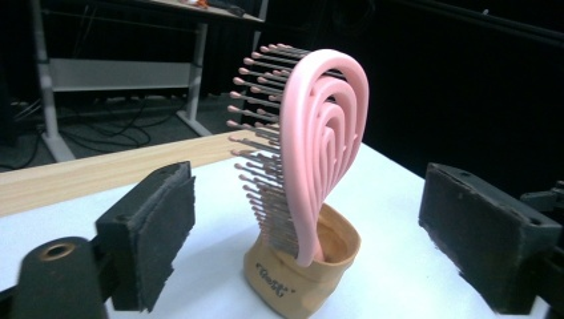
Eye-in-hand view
The spot at x=338, y=287 and the spot at x=72, y=134: which one is nearer to the camera?
the spot at x=338, y=287

The spot at x=542, y=28 and the spot at x=176, y=133: which one is nearer to the camera?
the spot at x=542, y=28

The spot at x=334, y=245 and the spot at x=88, y=33: which one is nearer to the camera?
the spot at x=334, y=245

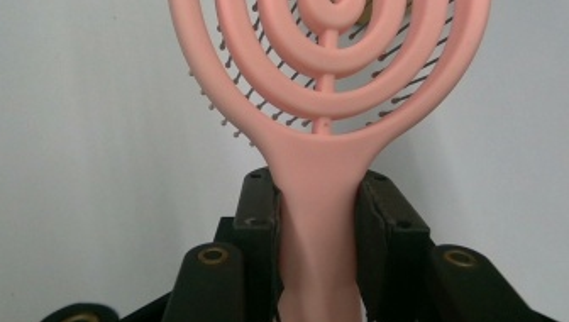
The spot at x=129, y=246 and the spot at x=446, y=141: which one is nearer to the camera?
the spot at x=129, y=246

The spot at x=92, y=178 and the spot at x=341, y=292: which one is nearer to the camera?
the spot at x=341, y=292

The spot at x=71, y=4 and the spot at x=349, y=285: which one is nearer to the camera?
the spot at x=349, y=285

